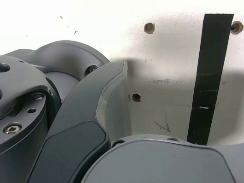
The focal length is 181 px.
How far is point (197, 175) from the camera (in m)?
0.050
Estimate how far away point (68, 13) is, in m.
0.155
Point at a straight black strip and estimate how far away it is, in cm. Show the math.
Location: (210, 80)
Endpoints: (196, 75), (220, 80)
Span in pixels = √((220 - 196)² + (80 - 75)²) = 25 px
Physical span ≈ 2.0 cm
Distance = focal length · physical span / span in pixels = 181 · 2.0 / 25 = 14.5 cm
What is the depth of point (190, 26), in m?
0.139
